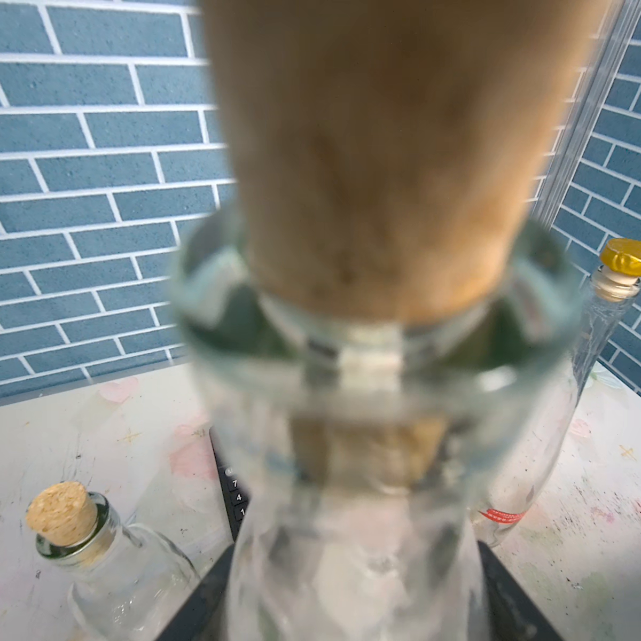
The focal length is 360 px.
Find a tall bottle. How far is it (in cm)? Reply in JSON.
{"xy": [629, 259], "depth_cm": 20.4}
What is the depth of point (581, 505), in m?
0.47
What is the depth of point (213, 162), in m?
0.46
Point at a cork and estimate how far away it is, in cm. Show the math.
Location: (63, 510)
Edge pixels: (39, 494), (91, 531)
Size in the image = sqrt((91 - 39)^2 + (531 - 494)^2) = 64 px
True size ≈ 2.8 cm
Depth = focal length * true size / size in the image = 360 * 2.8 / 64 = 15.7 cm
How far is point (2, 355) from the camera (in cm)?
51.1
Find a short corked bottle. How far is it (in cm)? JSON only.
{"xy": [134, 577], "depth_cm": 19.8}
